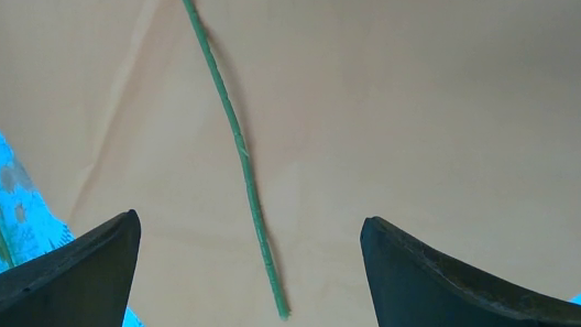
How far ahead, along the approach direction, is the paper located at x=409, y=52 from the gripper fingers? Use cm.

9.3

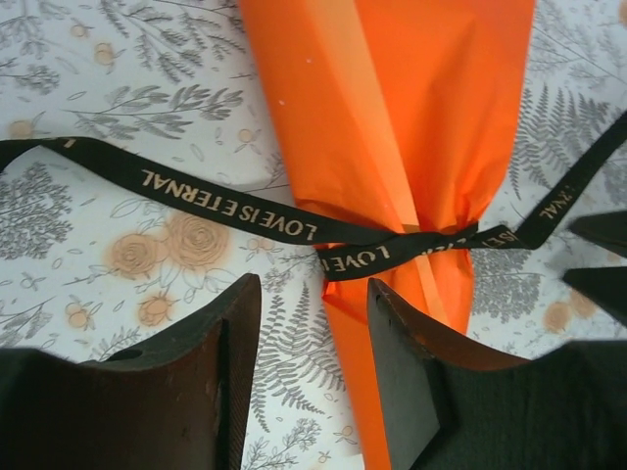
How far ahead, along the approach direction, is the orange paper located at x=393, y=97 from the gripper fingers? Use cm.

16.1

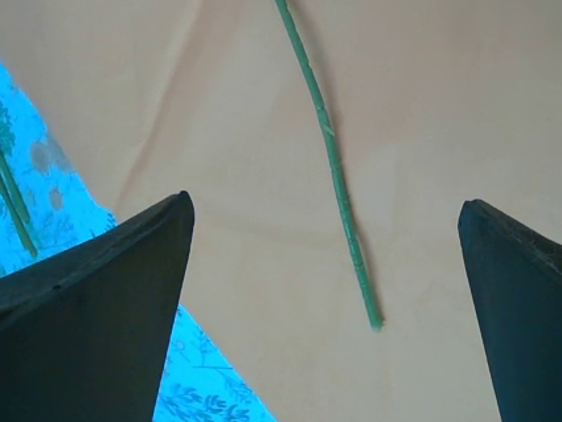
How far ahead, along the approach direction, is the paper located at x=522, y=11 from the gripper fingers? Use cm.

9.0

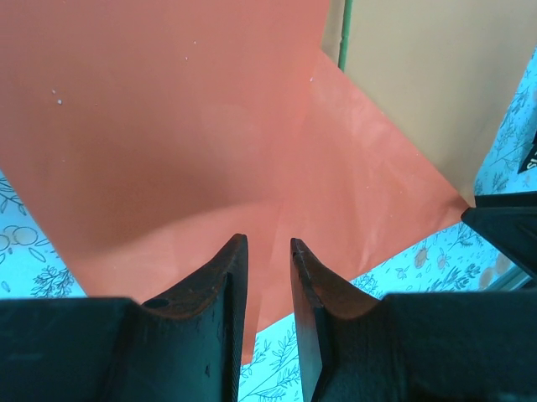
How far ahead, along the approach direction, is the orange paper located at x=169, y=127 from the gripper fingers? Use cm.

6.0

